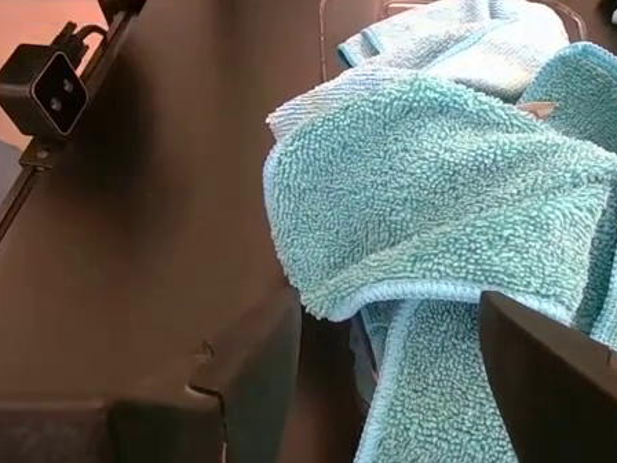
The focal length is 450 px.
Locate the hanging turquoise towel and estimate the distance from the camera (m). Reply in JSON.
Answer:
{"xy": [460, 185], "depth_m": 0.156}

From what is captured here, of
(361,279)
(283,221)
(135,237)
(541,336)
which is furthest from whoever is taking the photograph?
(135,237)

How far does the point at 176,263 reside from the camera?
28.7 cm

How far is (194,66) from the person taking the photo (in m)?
0.37

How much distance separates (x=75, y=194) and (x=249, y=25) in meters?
0.21

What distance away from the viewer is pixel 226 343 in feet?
0.25

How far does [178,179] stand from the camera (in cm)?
31.8

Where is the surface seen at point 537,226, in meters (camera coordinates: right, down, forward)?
(0.073, -0.002, 0.135)

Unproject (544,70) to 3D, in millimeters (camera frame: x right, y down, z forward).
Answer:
(101, -69, 181)

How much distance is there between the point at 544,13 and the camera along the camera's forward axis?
0.26m

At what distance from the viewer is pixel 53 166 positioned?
319 mm

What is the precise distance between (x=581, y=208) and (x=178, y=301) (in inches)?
8.69

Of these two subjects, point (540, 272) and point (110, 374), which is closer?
point (540, 272)

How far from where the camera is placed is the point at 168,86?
1.184 feet

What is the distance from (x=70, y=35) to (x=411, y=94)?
287 millimetres

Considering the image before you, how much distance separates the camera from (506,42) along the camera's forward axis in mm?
201

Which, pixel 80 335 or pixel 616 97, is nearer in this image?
pixel 616 97

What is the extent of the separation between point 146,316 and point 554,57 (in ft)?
0.82
